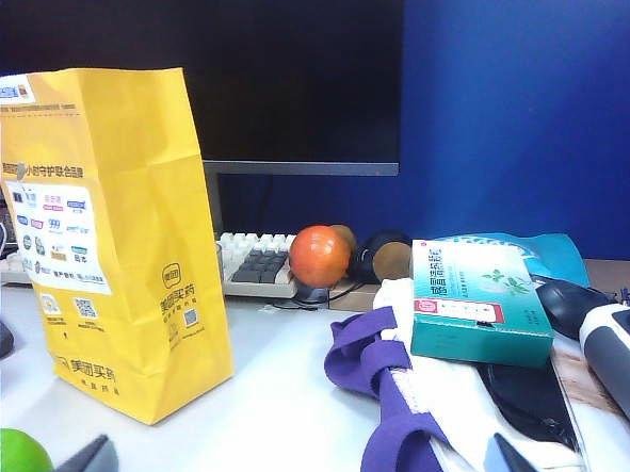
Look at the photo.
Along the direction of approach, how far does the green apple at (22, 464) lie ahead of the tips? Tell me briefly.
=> I'd say 4.5 inches.
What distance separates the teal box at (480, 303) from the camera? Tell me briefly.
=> It's 16.0 inches away.
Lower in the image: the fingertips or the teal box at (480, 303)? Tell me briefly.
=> In the image, the fingertips appear lower than the teal box at (480, 303).
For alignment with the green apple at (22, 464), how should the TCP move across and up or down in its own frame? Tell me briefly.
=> About 7.4 inches left and 7.0 inches down.
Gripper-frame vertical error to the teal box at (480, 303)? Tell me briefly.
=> It's 6.5 inches down in the gripper's frame.
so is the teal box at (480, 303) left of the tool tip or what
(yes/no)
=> no
